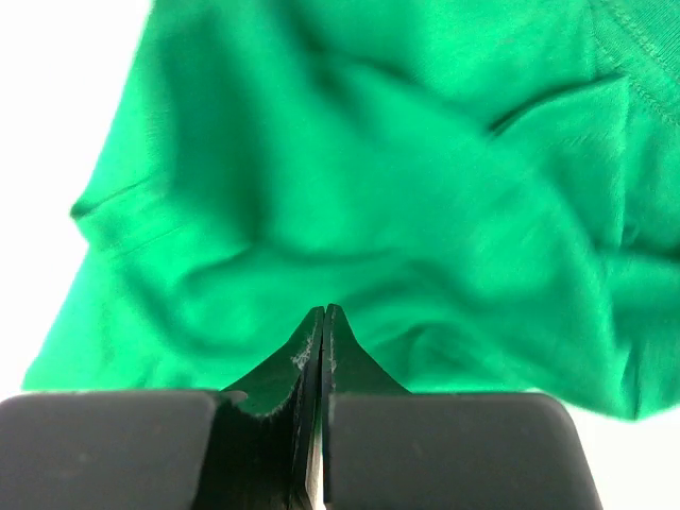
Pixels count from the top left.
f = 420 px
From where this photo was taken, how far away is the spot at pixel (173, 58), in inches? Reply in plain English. The spot at pixel (173, 58) has a depth from the camera of 5.6 in.
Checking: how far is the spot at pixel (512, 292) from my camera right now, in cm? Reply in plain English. The range from the camera to the spot at pixel (512, 292) is 15.7 cm.
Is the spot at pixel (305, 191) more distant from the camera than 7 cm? yep
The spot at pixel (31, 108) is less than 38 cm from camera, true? yep
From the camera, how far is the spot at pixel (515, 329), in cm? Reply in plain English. The distance between the lens and the spot at pixel (515, 329) is 16.2 cm.
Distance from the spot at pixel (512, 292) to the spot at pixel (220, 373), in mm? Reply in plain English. The segment joining the spot at pixel (220, 373) and the spot at pixel (512, 292) has a length of 136 mm.
